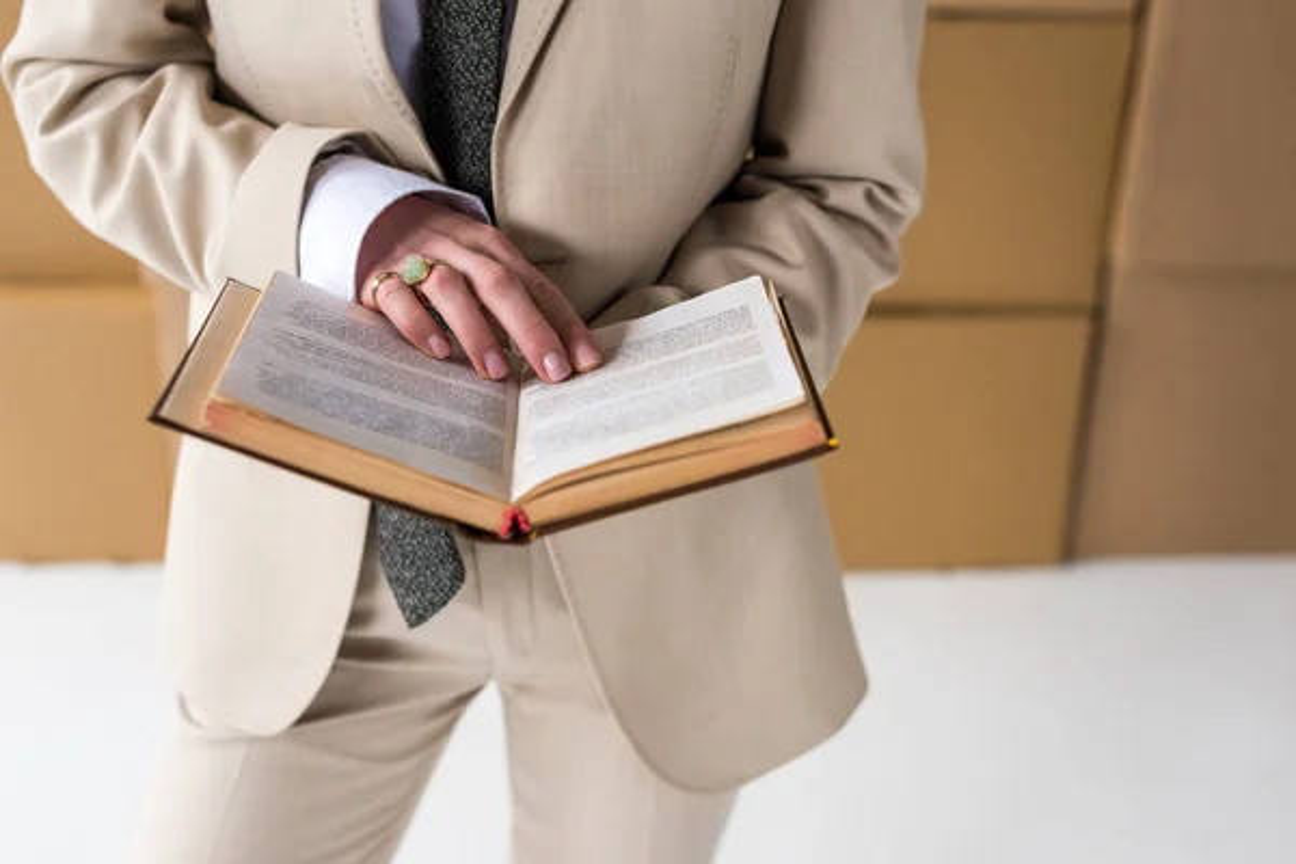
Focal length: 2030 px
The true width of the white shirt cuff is 2.8 in.
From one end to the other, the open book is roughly 11.3 in.
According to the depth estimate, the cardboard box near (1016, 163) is 74.8 in from the camera.
